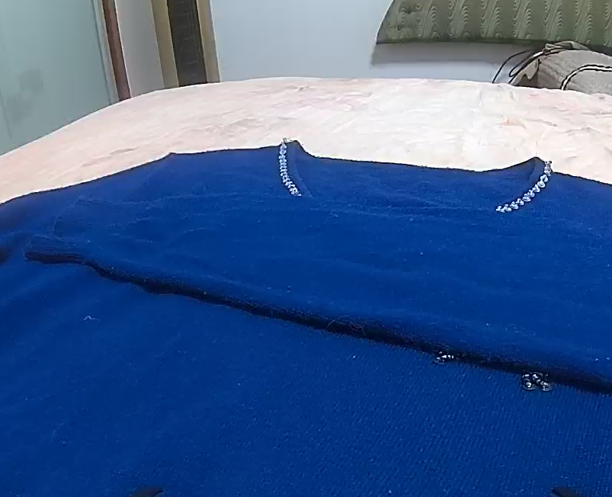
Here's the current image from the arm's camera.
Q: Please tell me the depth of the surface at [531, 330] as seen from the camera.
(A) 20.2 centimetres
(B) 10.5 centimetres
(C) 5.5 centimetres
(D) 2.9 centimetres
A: A
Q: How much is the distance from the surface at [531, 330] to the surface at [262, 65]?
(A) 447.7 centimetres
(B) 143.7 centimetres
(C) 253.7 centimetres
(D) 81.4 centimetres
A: B
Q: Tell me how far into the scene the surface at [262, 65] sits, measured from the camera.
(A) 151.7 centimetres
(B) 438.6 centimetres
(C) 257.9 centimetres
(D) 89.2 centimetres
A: A
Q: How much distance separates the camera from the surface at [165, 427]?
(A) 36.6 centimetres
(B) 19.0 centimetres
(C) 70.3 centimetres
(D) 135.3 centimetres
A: B
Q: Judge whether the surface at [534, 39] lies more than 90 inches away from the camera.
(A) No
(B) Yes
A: A
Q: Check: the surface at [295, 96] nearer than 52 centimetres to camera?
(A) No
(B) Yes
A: A
